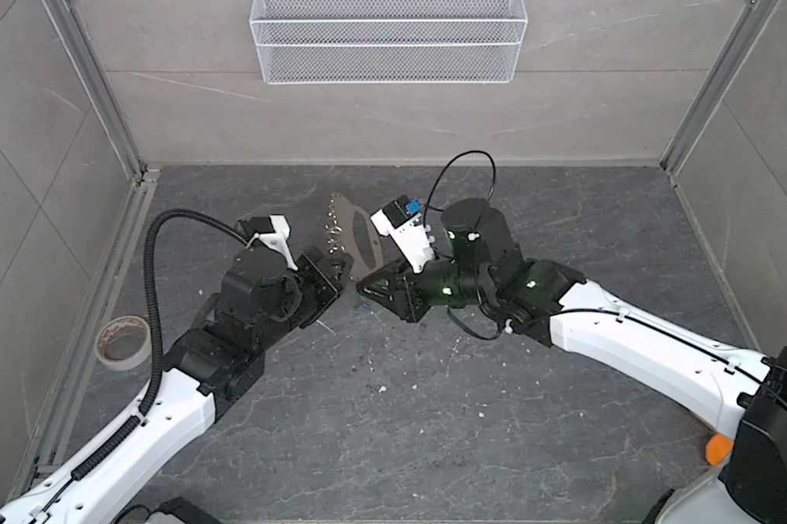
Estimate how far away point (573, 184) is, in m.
1.200
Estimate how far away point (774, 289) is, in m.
0.981
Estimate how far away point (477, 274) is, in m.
0.614
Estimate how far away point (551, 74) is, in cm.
108.8
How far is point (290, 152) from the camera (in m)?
1.244
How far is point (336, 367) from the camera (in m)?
0.936
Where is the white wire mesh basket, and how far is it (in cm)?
(445, 38), 89.7 cm
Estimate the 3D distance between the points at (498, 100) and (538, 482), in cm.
69.6
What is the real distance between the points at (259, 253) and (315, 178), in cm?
61.9
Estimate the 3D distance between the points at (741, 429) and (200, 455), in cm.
71.5
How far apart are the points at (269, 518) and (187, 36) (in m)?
0.812
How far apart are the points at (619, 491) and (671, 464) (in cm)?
9.6
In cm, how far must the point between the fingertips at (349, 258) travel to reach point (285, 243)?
10.2
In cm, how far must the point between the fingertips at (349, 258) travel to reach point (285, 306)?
17.7
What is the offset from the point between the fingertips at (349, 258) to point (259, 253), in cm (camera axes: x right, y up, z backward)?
-8.6, 2.0, 17.6
